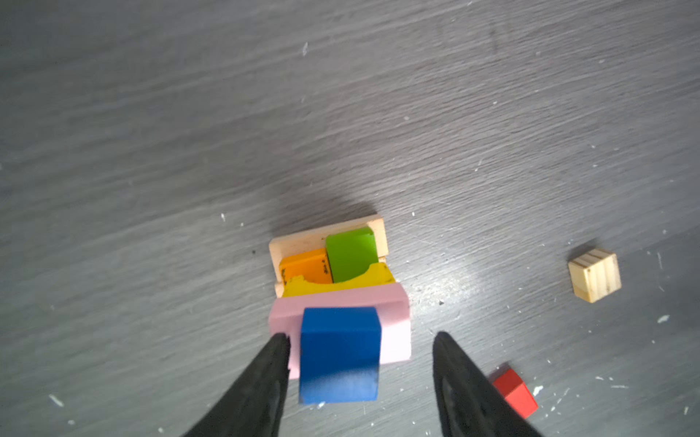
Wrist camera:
What's the distance between the gripper's fingertips and the blue block at (341, 333)? Use cm.
approx. 1.2cm

If the gripper were to line up with the orange block at (307, 264), would it shift left or right?
left

To center the pink block at (387, 298) on the gripper's axis, what sideways and vertical motion is required? Use cm.
right: 1.4cm; up: 0.7cm

please estimate depth for the orange block at (307, 264)
Use cm.
approx. 14.3cm

lateral delta fingertips to the green block at (351, 248)
Use cm.
left: 0.2cm

alignment move for the red block at (511, 387)? Use cm.
right: 12.7cm; down: 12.3cm

How far past the fingertips, in the pointing direction, is the pink block at (387, 298)? Use cm.
approx. 1.9cm

